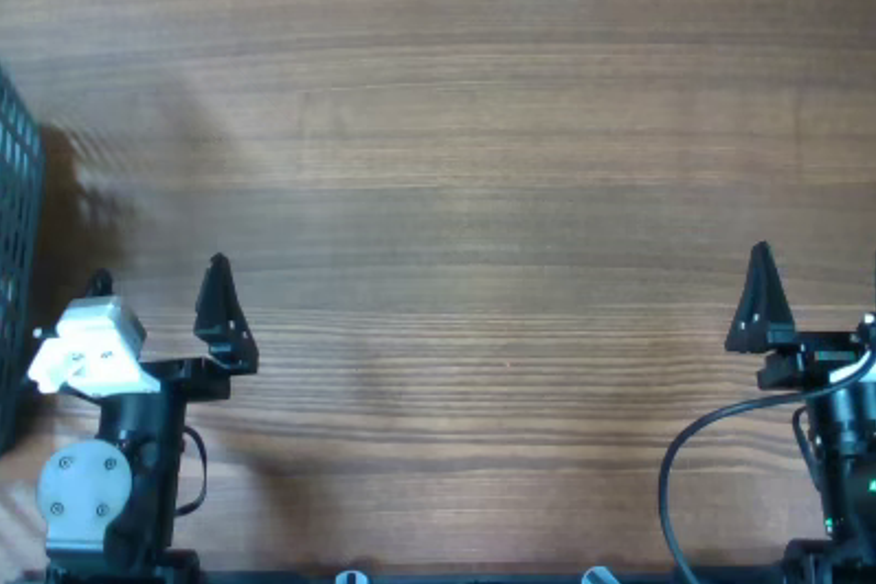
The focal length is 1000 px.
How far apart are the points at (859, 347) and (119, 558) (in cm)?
49.7
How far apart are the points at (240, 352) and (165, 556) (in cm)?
15.4
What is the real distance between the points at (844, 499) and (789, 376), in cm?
8.7
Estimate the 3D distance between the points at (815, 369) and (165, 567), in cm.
44.8
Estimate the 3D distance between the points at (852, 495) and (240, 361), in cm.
41.7
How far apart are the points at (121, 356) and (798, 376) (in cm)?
46.6
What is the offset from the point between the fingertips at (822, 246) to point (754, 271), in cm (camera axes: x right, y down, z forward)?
-5.3, 1.7, -1.0
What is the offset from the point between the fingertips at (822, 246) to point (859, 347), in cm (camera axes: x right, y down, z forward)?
0.1, 6.8, -6.2
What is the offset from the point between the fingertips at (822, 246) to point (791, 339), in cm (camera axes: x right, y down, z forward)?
-4.5, 6.2, -6.2
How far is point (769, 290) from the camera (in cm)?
69.3
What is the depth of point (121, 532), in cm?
60.8
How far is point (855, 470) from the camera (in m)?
0.626
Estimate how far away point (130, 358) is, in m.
0.697
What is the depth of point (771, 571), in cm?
72.3
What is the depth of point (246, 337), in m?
0.733
